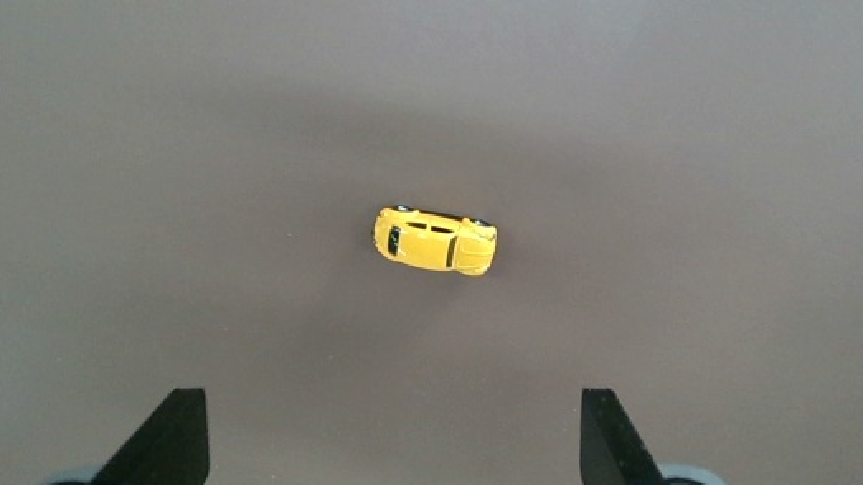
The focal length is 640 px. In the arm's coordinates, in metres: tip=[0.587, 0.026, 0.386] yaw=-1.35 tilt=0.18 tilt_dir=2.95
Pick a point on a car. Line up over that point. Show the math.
Car: at (424, 240)
Going straight down, the gripper lands at: (458, 115)
Offset right in the image ≈ -0.026 m
Offset up in the image ≈ -0.099 m
Image right, in the arm's axes = (cos(yaw), sin(yaw)) = (cos(-1.35), sin(-1.35)) = (0.219, -0.976)
Image up, in the arm's axes = (-sin(yaw), cos(yaw)) = (0.976, 0.219)
Move = offset right × image right + offset up × image up = -0.026 × (0.219, -0.976) + (-0.099) × (0.976, 0.219) = (-0.102, 0.004) m
Target = tip + move = (0.587, 0.026) + (-0.102, 0.004) = (0.485, 0.030) m
Distance to move = √((-0.102)² + 0.004²) = 0.102 m
Lined up already (within 0.02 m)? 0.102 ≥ 0.02, so no
